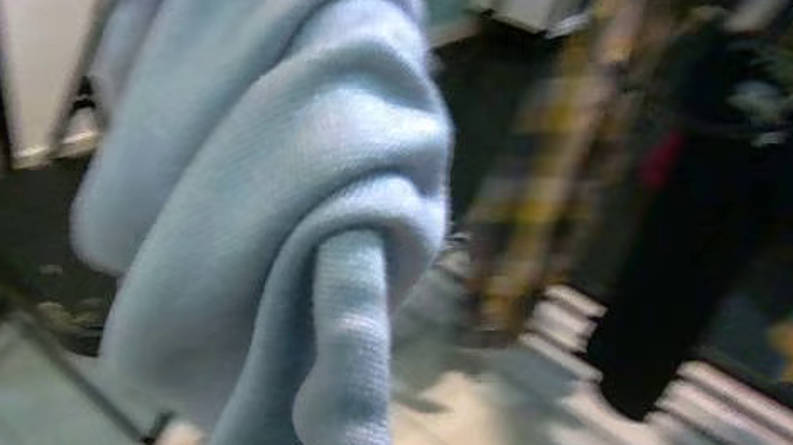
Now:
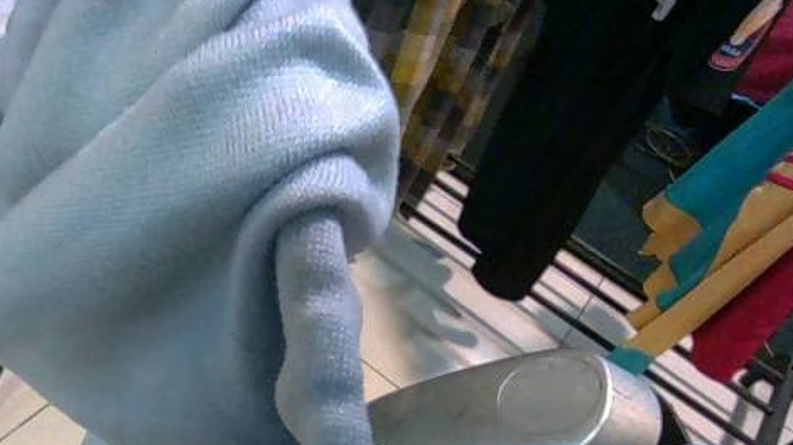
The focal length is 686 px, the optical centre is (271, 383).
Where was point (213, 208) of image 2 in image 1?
moved
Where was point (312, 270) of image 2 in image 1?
moved
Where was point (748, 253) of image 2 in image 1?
out of view
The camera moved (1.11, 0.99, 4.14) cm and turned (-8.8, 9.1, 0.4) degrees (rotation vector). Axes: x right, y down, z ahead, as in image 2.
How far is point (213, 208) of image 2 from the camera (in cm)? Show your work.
Same point in image 1: it moved, so can't triangulate
Estimated depth: about 8.4 cm
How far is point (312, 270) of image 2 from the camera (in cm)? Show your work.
Same point in image 1: it moved, so can't triangulate
Estimated depth: about 7.4 cm
